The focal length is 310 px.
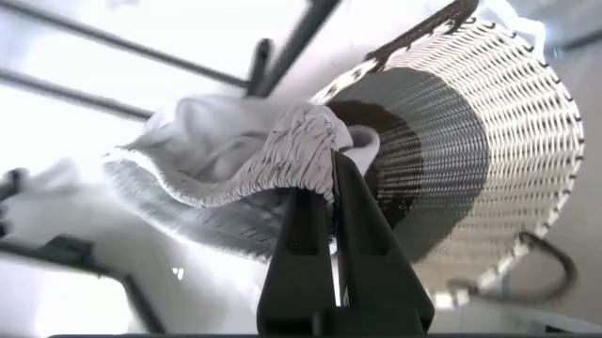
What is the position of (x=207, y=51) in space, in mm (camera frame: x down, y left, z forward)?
(-279, 217, 732)

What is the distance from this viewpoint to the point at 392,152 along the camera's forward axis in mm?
783

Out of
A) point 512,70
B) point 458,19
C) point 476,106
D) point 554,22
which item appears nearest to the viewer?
point 458,19

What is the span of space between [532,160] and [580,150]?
0.219ft

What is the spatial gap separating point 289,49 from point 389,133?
16.62 inches

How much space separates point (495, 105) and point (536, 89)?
0.071 meters

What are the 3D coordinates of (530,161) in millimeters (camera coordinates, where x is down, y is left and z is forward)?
(-10, -410, 533)

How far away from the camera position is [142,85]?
2.229 feet

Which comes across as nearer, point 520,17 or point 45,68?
point 45,68

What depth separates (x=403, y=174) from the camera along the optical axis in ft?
2.519

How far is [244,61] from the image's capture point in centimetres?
76.0

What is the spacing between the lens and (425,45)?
0.449 m

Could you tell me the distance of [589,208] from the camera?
0.837 m

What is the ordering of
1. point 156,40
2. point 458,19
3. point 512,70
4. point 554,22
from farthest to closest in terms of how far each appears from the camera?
point 554,22
point 156,40
point 512,70
point 458,19

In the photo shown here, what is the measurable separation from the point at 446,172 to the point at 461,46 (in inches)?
11.95

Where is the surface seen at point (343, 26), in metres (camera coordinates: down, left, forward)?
(-0.405, -0.132, 0.878)

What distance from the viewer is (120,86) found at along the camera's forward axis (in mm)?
666

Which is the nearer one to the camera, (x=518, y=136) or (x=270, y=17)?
(x=518, y=136)

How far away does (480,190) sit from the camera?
0.583 metres

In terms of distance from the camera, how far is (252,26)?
2.559ft

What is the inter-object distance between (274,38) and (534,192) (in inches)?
25.94

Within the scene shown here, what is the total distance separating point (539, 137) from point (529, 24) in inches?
35.55
